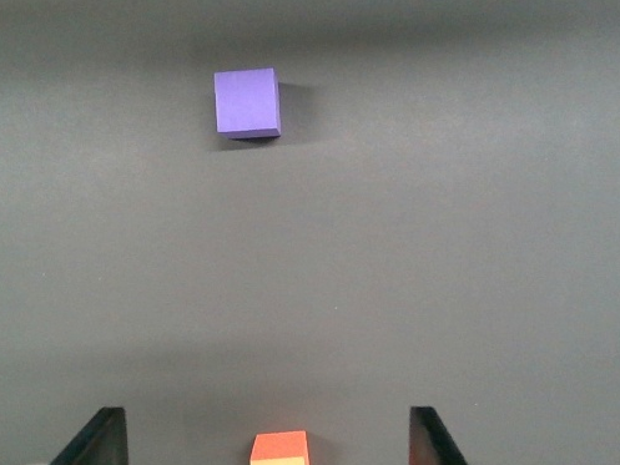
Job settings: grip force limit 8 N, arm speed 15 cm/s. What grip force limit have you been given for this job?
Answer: The grip force limit is 8 N.
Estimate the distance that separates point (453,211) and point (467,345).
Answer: 15.8 cm
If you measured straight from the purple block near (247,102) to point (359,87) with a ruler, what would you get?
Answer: 13.3 cm
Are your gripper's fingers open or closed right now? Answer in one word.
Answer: Open
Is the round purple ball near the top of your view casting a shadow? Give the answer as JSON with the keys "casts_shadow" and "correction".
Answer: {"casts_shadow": true, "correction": "The purple object is a block with flat faces and straight edges, not a round ball."}
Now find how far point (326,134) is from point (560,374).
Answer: 38.9 cm
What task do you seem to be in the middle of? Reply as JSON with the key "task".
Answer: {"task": "picking up or moving small coloured blocks on a grey surface"}
